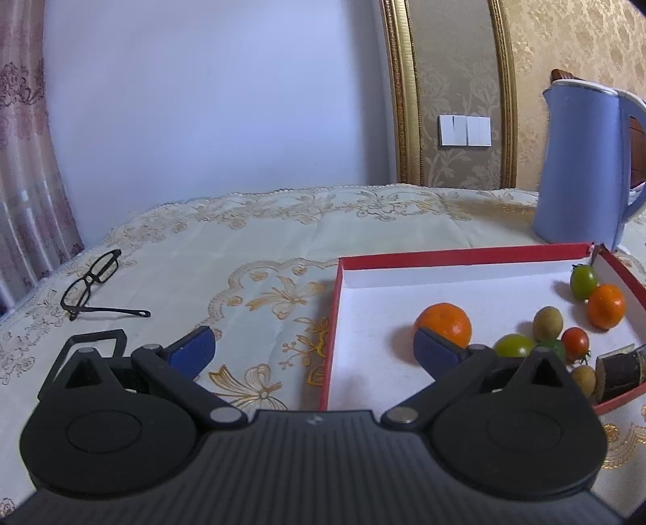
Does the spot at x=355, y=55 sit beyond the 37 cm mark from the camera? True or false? True
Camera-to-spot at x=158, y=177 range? 88.3 cm
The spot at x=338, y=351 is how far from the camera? 22.0 cm
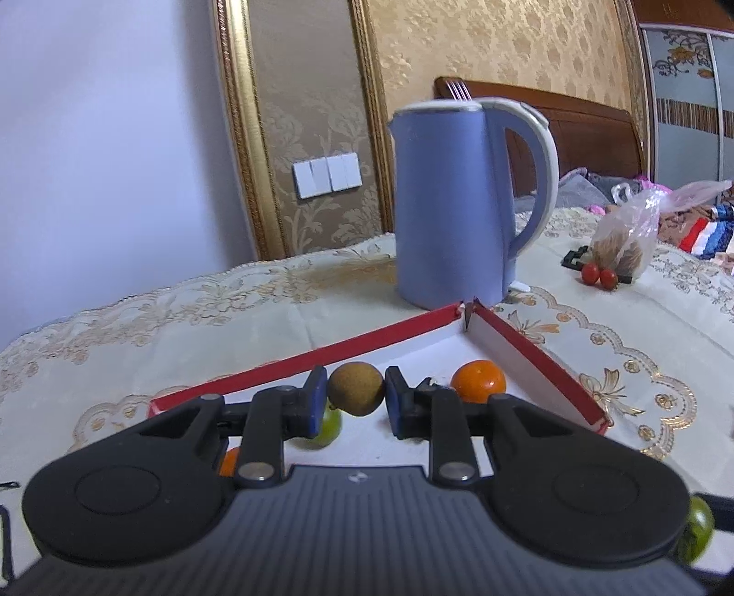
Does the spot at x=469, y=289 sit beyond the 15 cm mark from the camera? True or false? True
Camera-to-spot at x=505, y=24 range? 95.5 cm
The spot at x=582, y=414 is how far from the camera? 19.7 cm
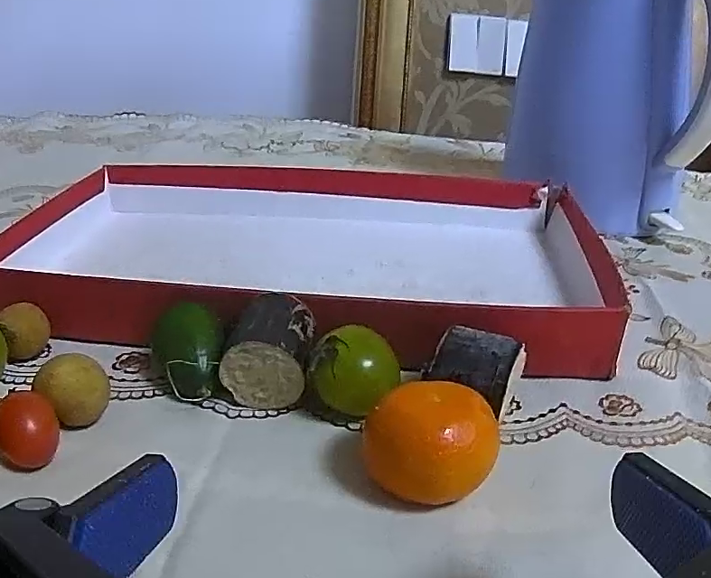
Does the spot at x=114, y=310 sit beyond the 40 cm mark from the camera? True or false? False
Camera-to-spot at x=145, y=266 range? 37.3 cm
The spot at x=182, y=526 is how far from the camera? 19.7 cm
